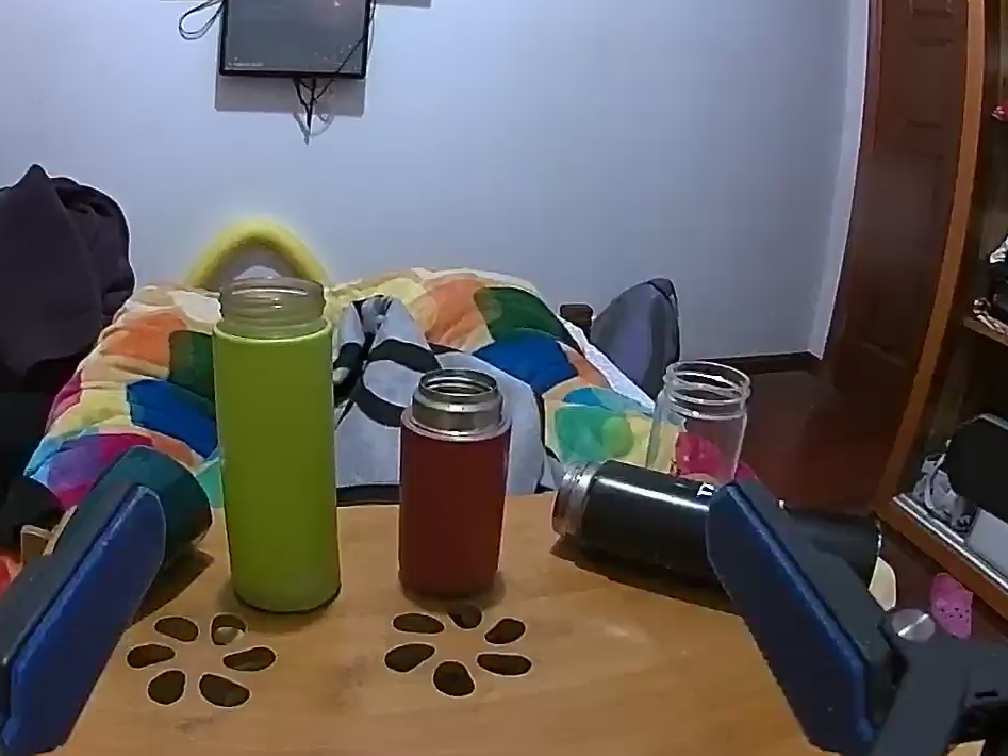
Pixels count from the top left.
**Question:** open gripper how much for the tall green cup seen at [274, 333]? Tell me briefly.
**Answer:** The tall green cup seen at [274, 333] has a width of 0.058 meters.

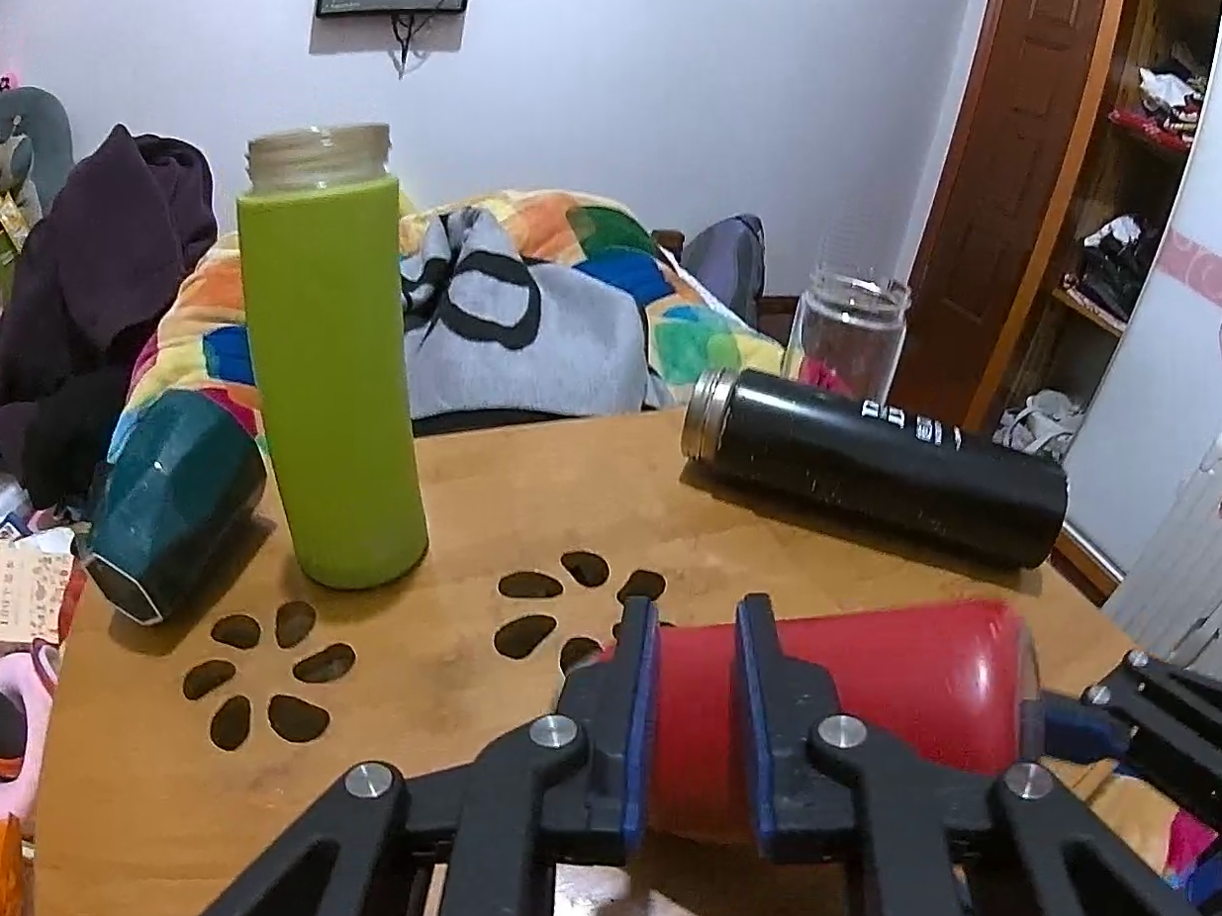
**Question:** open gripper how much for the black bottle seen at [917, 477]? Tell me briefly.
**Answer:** The black bottle seen at [917, 477] has a width of 0.059 meters.

